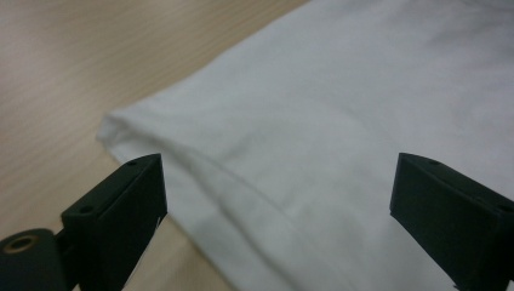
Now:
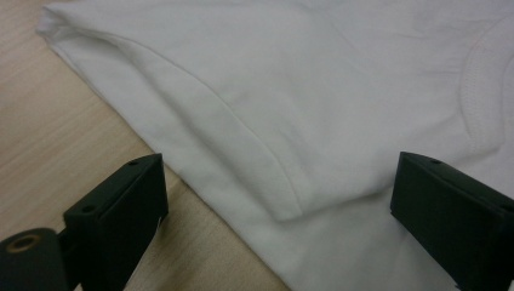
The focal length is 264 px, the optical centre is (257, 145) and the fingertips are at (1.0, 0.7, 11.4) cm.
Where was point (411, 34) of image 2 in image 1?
[455, 132]
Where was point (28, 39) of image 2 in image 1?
[90, 144]
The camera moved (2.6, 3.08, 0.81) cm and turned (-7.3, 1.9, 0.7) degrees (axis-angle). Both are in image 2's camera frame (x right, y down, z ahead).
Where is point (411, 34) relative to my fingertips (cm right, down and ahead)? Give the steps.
Same point in image 1: (455, 132)
Lens distortion: small
With the camera's turn undone = (455, 132) rotated by (7.3, -1.9, -0.7) degrees = (444, 96)
Disparity in y = 96 - 34 = 62 px
Pixels from centre = 96 - 145 = -49 px
Depth = (focal length * move down - pixels from centre * move ahead) / disparity = (264 * 3.08 - (-49) * 0.81) / 62 = (813.12 - (-39.69)) / 62 = 852.81 / 62 = 13.8 cm
Right of the camera ~ 8.2 cm
Down from the camera ~ -5.9 cm
From the fingertips = (right, down, depth) - fingertips = (8.2, -5.9, 13.8) - (1.0, 0.7, 11.4) = (7.2, -6.6, 2.4) cm
Between the fingers? no
